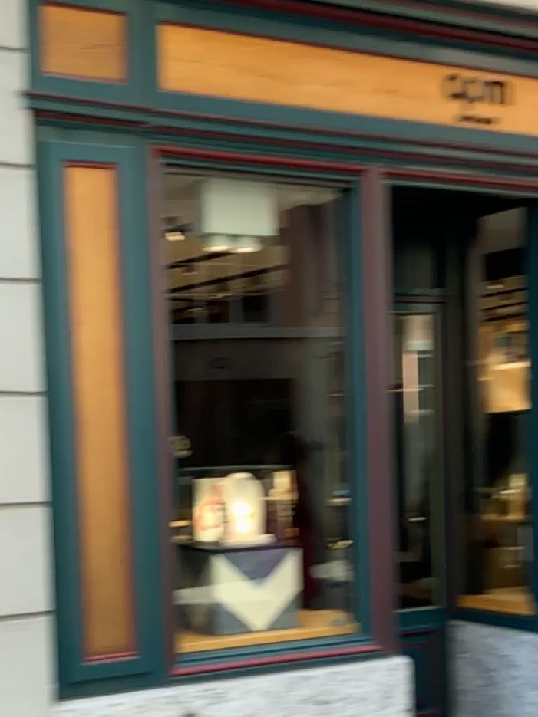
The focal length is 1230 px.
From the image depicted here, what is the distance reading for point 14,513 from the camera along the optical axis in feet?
14.5

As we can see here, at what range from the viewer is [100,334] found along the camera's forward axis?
15.3ft

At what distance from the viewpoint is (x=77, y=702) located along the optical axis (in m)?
4.48

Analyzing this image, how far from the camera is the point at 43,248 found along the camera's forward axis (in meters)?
4.58

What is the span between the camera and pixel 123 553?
4.63 metres

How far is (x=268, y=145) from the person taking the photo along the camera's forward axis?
200 inches

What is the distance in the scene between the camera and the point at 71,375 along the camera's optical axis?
4.60m

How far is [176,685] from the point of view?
473cm

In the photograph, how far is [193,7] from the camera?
493 centimetres

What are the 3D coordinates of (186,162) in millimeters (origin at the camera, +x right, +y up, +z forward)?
(-324, 769, 4994)
